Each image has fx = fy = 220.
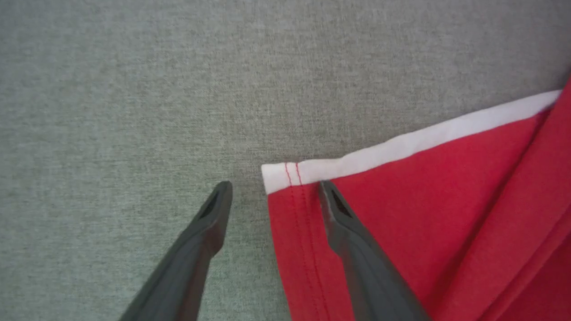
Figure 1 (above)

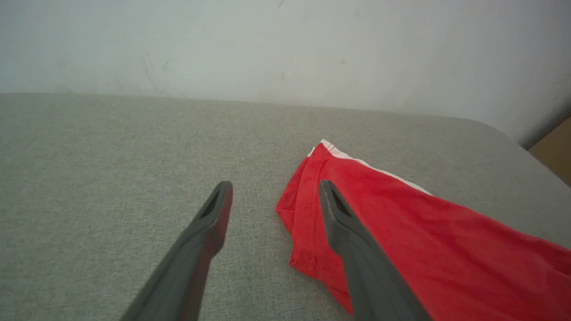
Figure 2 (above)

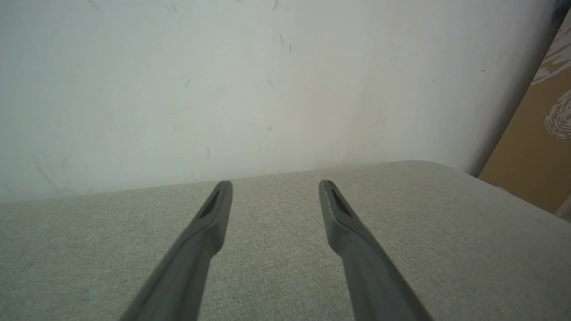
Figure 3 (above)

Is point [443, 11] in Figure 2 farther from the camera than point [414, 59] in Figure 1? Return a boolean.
true

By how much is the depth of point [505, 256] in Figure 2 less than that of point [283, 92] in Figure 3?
25.8 cm

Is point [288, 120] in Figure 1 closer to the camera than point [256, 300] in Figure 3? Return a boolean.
true

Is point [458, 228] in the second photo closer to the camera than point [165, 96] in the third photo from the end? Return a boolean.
false

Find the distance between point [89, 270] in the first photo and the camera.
~10.7 cm

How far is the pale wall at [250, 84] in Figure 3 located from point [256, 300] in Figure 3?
~36.2 cm

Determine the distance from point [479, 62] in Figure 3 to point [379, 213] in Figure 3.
~71.9 cm

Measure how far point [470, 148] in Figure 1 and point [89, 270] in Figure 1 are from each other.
~20.5 cm

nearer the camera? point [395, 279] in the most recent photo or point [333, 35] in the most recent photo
point [395, 279] in the most recent photo

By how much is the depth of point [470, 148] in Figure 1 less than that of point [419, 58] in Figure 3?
44.1 cm

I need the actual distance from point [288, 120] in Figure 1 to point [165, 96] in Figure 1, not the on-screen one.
~6.4 cm

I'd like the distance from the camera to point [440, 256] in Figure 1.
~11.2 cm

